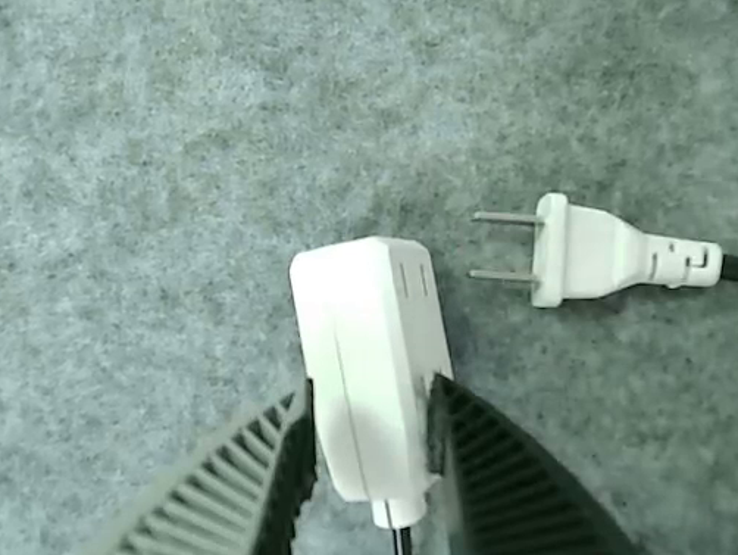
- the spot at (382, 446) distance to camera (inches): 5.0
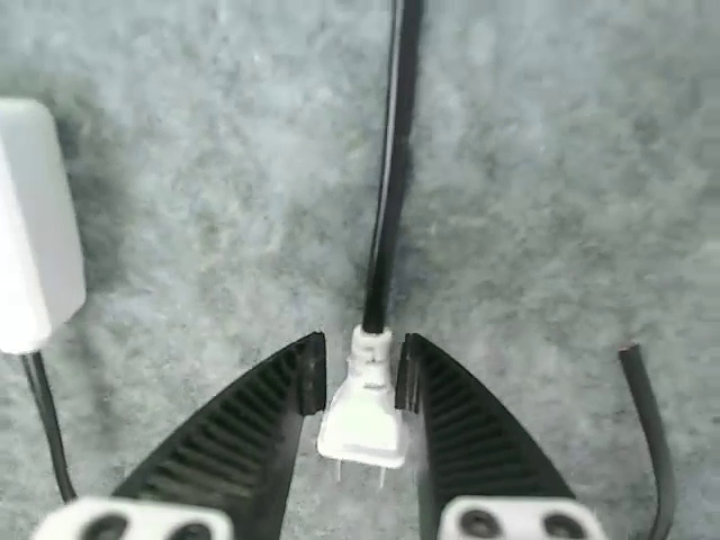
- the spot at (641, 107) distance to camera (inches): 4.0
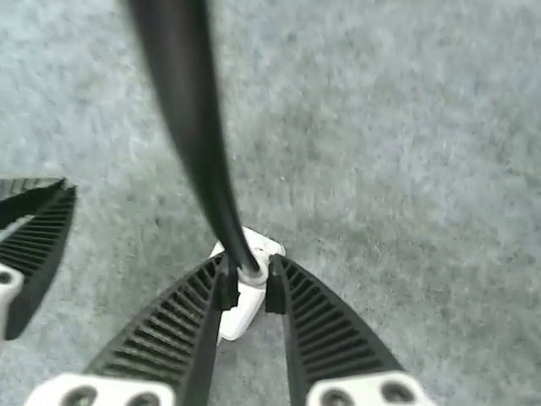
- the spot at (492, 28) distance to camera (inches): 7.7
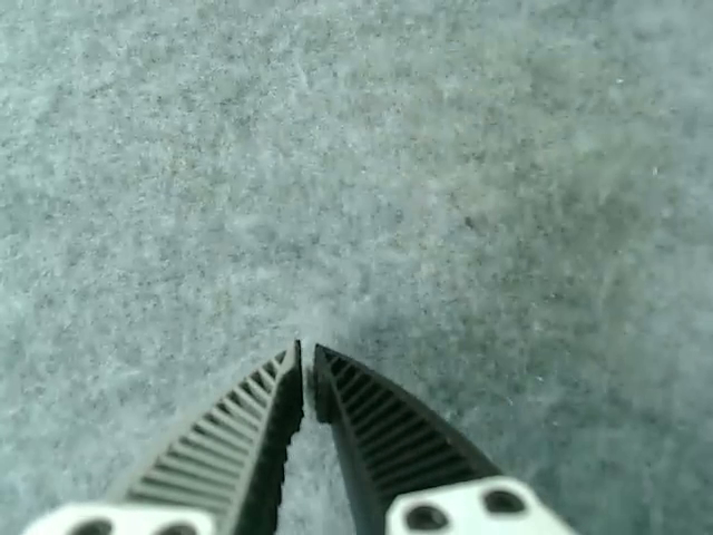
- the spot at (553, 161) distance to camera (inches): 6.3
